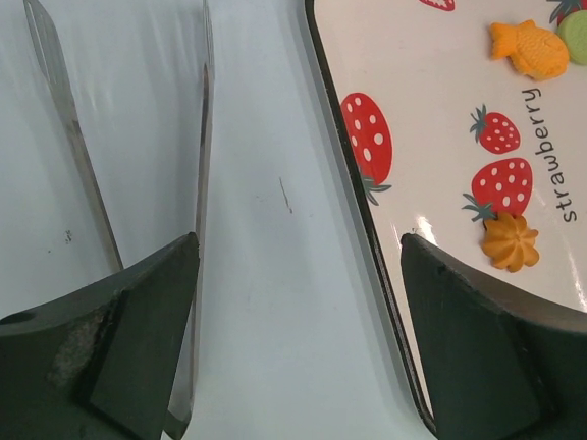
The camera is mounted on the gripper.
Tell me whether the jaws would still fall short of the green cookie once pushed 540 millimeters along their axis. Format: JSON
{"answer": false}

The gripper must shift which way to line up with the green cookie, left or right? Format: JSON
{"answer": "right"}

